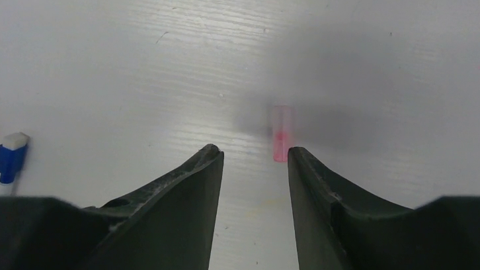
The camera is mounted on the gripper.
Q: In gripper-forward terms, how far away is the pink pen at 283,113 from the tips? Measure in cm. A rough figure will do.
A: 5 cm.
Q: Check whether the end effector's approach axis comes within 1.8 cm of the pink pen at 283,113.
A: No.
